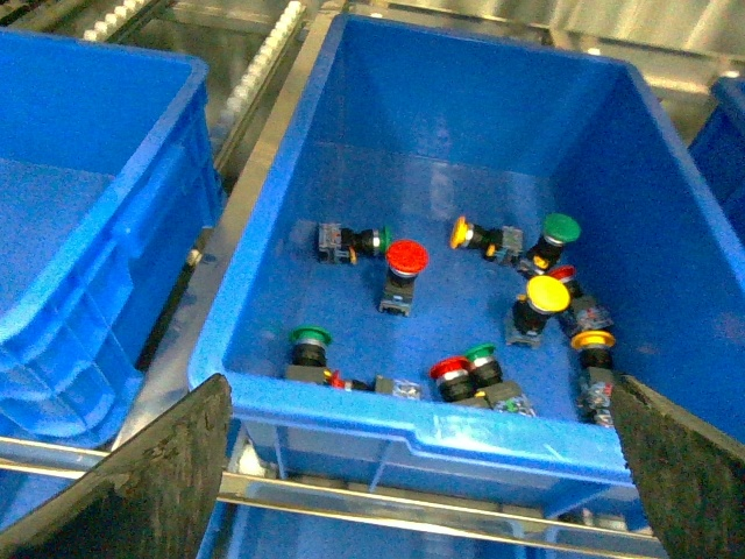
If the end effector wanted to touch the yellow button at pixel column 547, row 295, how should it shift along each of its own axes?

You'd move 146 mm right, 148 mm down and 275 mm forward.

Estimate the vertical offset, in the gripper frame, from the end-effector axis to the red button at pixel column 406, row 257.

The TCP, moving up or down in the gripper's own frame to center on the red button at pixel column 406, row 257, needs to go 124 mm down.

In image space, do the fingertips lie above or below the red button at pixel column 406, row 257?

In the photo, the fingertips are below the red button at pixel column 406, row 257.

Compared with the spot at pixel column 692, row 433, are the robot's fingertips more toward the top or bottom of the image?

The robot's fingertips are closer to the top edge than the spot at pixel column 692, row 433.

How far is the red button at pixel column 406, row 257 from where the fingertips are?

approx 327 mm

